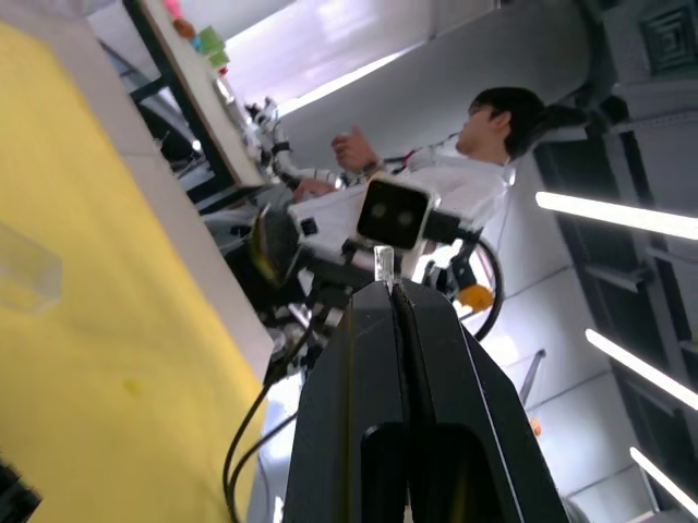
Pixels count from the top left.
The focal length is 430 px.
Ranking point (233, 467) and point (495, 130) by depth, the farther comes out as point (495, 130).
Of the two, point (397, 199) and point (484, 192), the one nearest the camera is point (397, 199).
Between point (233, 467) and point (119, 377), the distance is 15 cm.
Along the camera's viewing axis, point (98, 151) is 47 cm out.
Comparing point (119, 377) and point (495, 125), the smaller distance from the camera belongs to point (119, 377).
